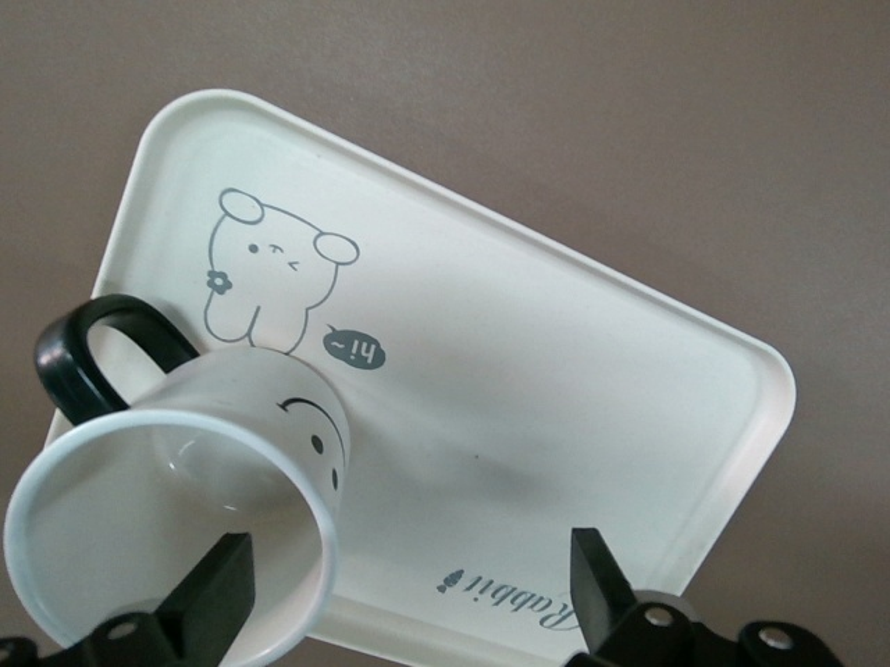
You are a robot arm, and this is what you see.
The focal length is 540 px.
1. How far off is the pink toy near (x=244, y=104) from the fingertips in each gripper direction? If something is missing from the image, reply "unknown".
unknown
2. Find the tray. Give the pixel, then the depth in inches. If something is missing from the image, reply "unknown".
(x=586, y=374), 10 in
